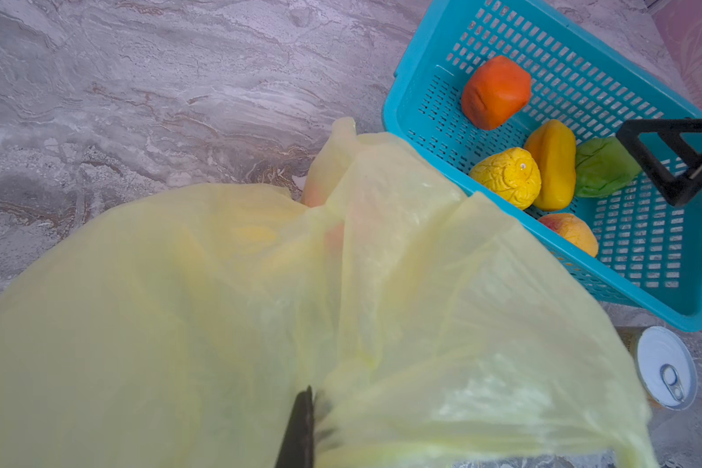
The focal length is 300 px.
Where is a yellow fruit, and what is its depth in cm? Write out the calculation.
Position in the image: (505, 172)
Endpoints: (488, 157), (539, 190)
Span in the image = √((539 - 488)² + (190 - 157)²) = 61 px
Physical span ≈ 6.3 cm
Depth = focal length · physical span / span in the image = 300 · 6.3 / 61 = 31.0 cm
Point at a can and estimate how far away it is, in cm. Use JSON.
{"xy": [659, 352], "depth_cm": 31.0}
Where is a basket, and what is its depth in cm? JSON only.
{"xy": [651, 270], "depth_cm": 32.0}
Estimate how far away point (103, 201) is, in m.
0.294
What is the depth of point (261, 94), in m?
0.358
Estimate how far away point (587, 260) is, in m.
0.259
